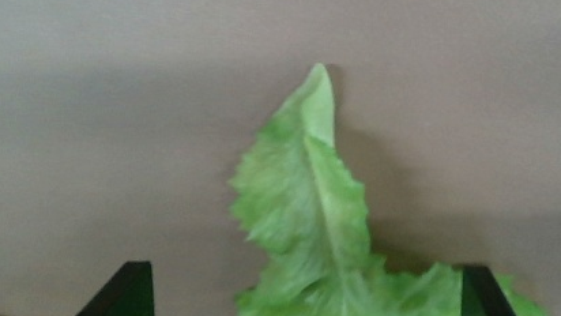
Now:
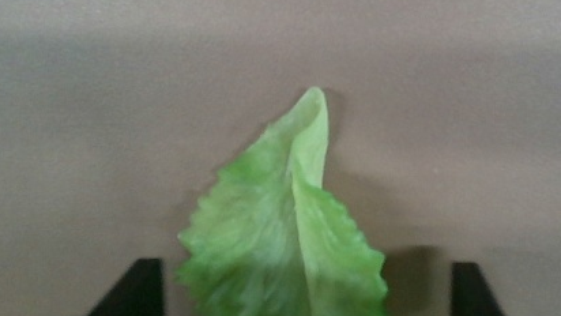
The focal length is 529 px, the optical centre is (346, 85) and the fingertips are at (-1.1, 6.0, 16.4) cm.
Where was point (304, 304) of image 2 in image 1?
[325, 230]
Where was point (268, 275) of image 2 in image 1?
[298, 209]
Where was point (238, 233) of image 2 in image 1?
[273, 178]
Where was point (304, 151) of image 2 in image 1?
[312, 113]
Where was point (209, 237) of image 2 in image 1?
[251, 182]
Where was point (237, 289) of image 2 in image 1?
[276, 220]
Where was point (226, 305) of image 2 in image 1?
[270, 233]
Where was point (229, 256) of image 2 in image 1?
[268, 195]
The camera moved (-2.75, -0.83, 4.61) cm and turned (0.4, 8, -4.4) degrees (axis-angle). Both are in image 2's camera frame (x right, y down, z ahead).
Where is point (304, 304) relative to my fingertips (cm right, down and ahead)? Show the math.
In image 1: (325, 230)
Lens distortion: small
Corrected for the turn = (325, 230) rotated by (-0.4, -8, 4.4) degrees = (239, 232)
Parallax in y = 232 - 304 = -72 px
Pixels from centre = 232 - 85 = 147 px
Depth = (focal length × move down - pixels from centre × move ahead) / parallax = (529 × (-0.83) - 147 × 4.61) / (-72) = (-439.07 - 677.67) / (-72) = -1116.74 / (-72) = 15.5 cm
Right of the camera = (x - centre x) × depth / focal length = (304 - 346) × 15.5 / 529 = -1.2 cm
Down from the camera = (y - centre y) × depth / focal length = (304 - 85) × 15.5 / 529 = 6.4 cm
From the fingertips = (right, down, depth) - fingertips = (-1.2, 6.4, 15.5) - (-1.1, 6.0, 16.4) = (-0.1, 0.4, -0.9) cm
Would the fingertips close on that exact spot? yes
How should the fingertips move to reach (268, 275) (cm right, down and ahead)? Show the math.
In image 1: (298, 209)
Lens distortion: small
Corrected for the turn = (298, 209) rotated by (-0.4, -8, 4.4) degrees = (212, 209)
Parallax in y = 209 - 275 = -66 px
Pixels from centre = 209 - 85 = 124 px
Depth = (focal length × move down - pixels from centre × move ahead) / parallax = (529 × (-0.83) - 124 × 4.61) / (-66) = (-439.07 - 571.64) / (-66) = -1010.71 / (-66) = 15.3 cm
Right of the camera = (x - centre x) × depth / focal length = (268 - 346) × 15.3 / 529 = -2.3 cm
Down from the camera = (y - centre y) × depth / focal length = (275 - 85) × 15.3 / 529 = 5.5 cm
From the fingertips = (right, down, depth) - fingertips = (-2.3, 5.5, 15.3) - (-1.1, 6.0, 16.4) = (-1.2, -0.5, -1.1) cm
Would the fingertips close on that exact spot? yes
